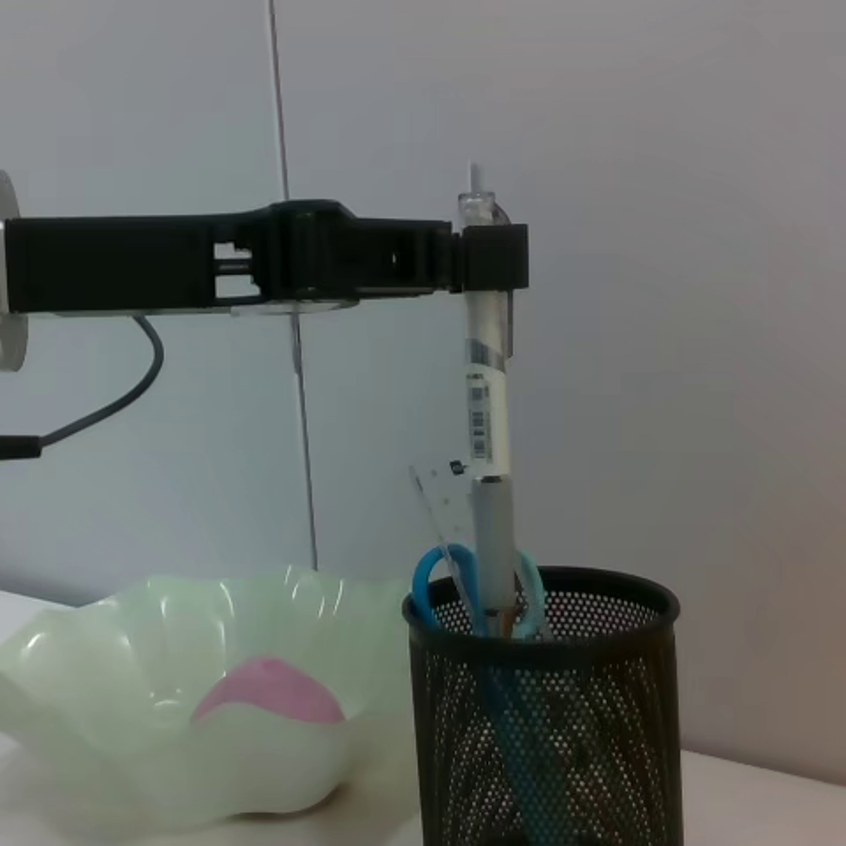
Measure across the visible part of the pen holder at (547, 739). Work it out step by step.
True size ≈ 7.6 cm
Opposite edges: (414, 709), (677, 705)
Size in pixels = √((677 − 414)² + (709 − 705)²) = 263 px
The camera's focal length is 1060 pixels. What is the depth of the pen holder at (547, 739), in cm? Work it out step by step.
Distance = focal length × true size ÷ size in pixels = 1060 × 7.6 ÷ 263 = 30.6 cm
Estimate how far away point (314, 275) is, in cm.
28.1
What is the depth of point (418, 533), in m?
0.544
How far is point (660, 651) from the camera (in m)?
0.302
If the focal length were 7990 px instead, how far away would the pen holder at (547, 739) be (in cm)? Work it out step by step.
Distance = focal length × true size ÷ size in pixels = 7990 × 7.6 ÷ 263 = 230.9 cm
